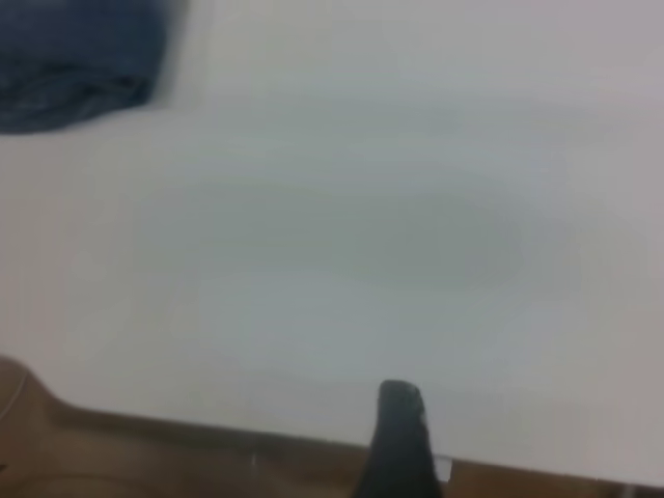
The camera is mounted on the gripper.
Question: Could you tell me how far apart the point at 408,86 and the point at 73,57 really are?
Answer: 23.8 cm

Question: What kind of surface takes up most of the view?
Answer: It is a plain, pale white tabletop with a soft sheen.

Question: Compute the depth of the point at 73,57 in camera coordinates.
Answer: 45.1 cm

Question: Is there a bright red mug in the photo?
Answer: No, there isn't.

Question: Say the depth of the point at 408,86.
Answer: 44.3 cm

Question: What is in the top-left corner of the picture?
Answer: Dark blue fabric

